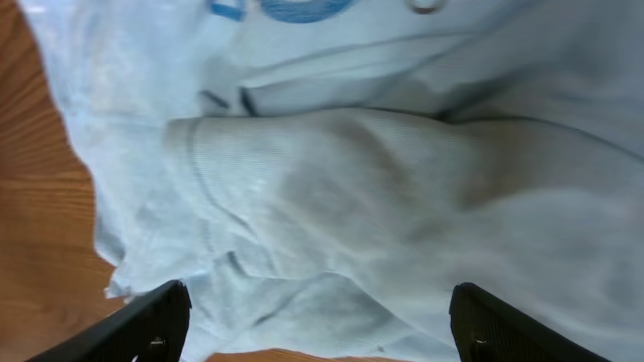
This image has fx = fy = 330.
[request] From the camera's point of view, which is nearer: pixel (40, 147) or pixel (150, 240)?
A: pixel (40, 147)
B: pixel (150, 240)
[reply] B: pixel (150, 240)
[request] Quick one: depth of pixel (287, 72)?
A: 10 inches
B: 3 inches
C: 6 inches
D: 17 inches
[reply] C: 6 inches
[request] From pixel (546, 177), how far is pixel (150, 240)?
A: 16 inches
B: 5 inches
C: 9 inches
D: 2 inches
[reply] C: 9 inches
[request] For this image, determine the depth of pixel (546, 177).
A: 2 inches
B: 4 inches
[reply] B: 4 inches
